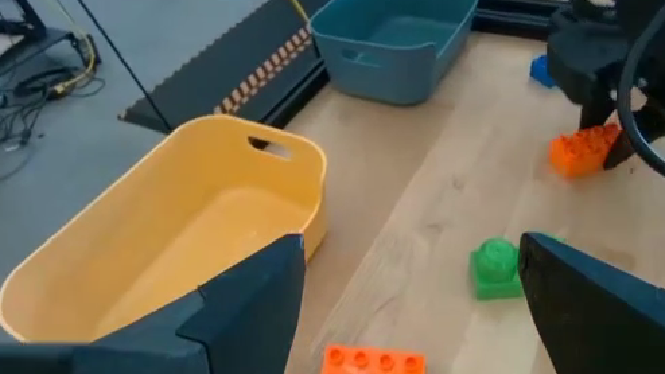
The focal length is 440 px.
### The point at column 203, row 265 — depth?
0.367 m

### Give me the range from the camera to the point at column 335, row 16.
0.499 m

### Estimate the distance that separates the point at column 362, row 203 and the point at column 584, row 330.
0.311 m

### What's the z-distance of the point at column 521, row 307 from the camera?
0.295 m

### depth of the point at column 362, row 203
0.386 m

